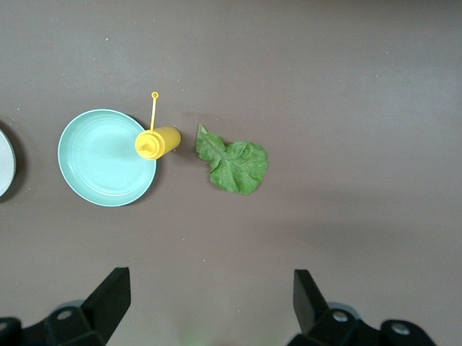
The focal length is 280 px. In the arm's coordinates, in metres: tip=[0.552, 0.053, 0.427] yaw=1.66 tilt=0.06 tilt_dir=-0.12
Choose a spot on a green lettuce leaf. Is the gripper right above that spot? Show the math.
Green lettuce leaf: at (240, 163)
Spot straight below the gripper: (227, 168)
Error right in the picture ~ 0.025 m
Error up in the picture ~ 0.008 m
Picture right, in the arm's axes = (cos(yaw), sin(yaw)) = (cos(1.66), sin(1.66)) = (-0.089, 0.996)
Picture up, in the arm's axes = (-sin(yaw), cos(yaw)) = (-0.996, -0.089)
Move = error right * picture right + error up * picture up = 0.025 * (-0.089, 0.996) + 0.008 * (-0.996, -0.089) = (-0.010, 0.024) m
New position = tip + move = (0.552, 0.053) + (-0.010, 0.024) = (0.542, 0.077) m
Length of the move = sqrt((-0.010)**2 + 0.024**2) = 0.026 m
Lined up (within 0.02 m)? 0.026 >= 0.02, so no
